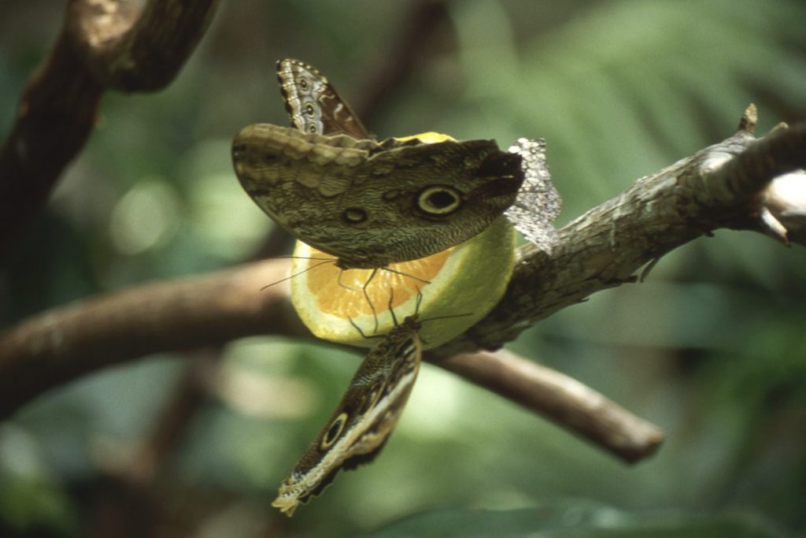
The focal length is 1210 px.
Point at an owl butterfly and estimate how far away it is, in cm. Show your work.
Pixel: (370, 181)
Edges: (232, 153), (503, 210)
Apparent span = √((503 - 232)² + (210 - 153)²) = 277 px
Physical span ≈ 9.0 cm
Distance from the camera = focal length × physical span / apparent span = 1210 × 9.0 / 277 = 39.3 cm
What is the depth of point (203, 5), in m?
0.461
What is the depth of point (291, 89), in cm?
43.2
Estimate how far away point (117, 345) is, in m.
0.571
